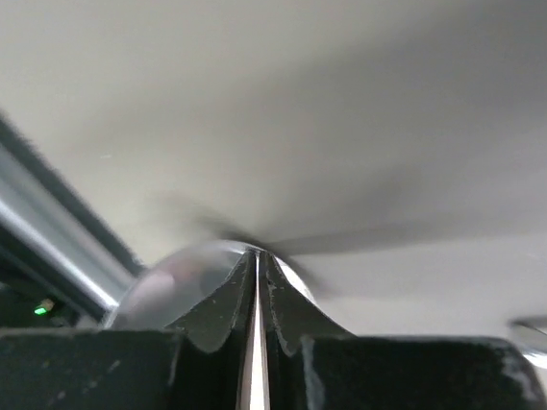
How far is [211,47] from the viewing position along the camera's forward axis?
0.310 ft

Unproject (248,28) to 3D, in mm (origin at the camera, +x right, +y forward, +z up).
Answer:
(-6, 90, 42)

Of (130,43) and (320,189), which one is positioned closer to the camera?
(130,43)

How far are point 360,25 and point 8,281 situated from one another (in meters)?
0.188

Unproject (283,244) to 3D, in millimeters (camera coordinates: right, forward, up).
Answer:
(4, 146, -15)

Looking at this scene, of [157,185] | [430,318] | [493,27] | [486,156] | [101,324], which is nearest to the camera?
[493,27]

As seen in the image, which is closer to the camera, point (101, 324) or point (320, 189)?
point (320, 189)

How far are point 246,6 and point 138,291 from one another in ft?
0.392

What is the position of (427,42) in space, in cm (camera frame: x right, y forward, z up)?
(3.5, 8.6, 3.7)

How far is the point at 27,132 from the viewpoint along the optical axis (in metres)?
0.125

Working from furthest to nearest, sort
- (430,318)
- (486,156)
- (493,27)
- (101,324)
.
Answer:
1. (101,324)
2. (430,318)
3. (486,156)
4. (493,27)

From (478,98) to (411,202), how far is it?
0.038m

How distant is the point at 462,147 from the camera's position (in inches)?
4.07

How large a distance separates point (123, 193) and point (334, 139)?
82 millimetres

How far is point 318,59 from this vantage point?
0.092 meters

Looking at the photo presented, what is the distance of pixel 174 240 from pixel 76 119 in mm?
60

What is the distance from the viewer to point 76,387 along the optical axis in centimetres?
3.1

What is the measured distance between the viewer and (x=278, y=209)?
133 millimetres

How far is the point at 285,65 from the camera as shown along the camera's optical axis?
9.5cm

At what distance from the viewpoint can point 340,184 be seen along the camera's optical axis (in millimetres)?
120

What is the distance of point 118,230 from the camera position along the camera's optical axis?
0.515 ft

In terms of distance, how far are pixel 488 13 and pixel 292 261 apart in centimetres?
10.4

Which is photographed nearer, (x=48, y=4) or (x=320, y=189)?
(x=48, y=4)
